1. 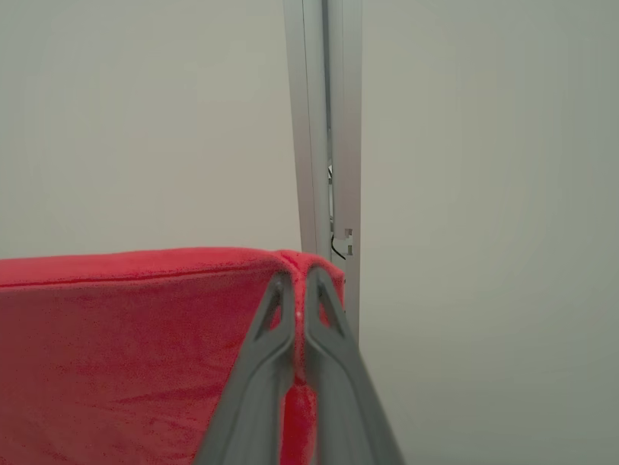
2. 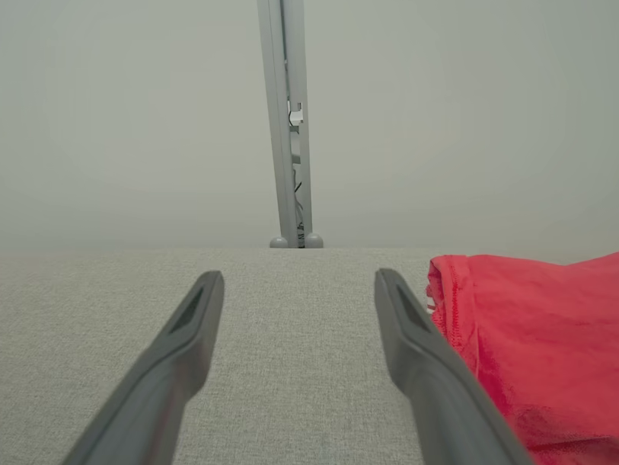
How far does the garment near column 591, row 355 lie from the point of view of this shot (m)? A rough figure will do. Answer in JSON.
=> {"result_m": 0.23}
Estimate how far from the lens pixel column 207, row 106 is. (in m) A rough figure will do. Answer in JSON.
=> {"result_m": 0.69}
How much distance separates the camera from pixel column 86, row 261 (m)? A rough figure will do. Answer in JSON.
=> {"result_m": 0.47}
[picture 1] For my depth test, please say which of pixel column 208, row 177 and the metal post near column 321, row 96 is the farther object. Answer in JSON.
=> {"result": "pixel column 208, row 177"}
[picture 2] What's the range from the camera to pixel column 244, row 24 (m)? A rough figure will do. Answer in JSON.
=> {"result_m": 0.63}
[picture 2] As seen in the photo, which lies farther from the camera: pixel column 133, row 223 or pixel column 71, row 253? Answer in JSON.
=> {"result": "pixel column 133, row 223"}
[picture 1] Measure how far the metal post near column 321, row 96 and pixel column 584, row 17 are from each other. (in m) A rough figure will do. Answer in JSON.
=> {"result_m": 0.21}
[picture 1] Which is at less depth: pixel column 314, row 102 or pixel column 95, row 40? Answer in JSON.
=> {"result": "pixel column 314, row 102"}
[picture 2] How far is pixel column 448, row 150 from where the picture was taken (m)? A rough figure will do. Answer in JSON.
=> {"result_m": 0.70}
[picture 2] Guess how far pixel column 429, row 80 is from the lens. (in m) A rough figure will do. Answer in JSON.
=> {"result_m": 0.65}
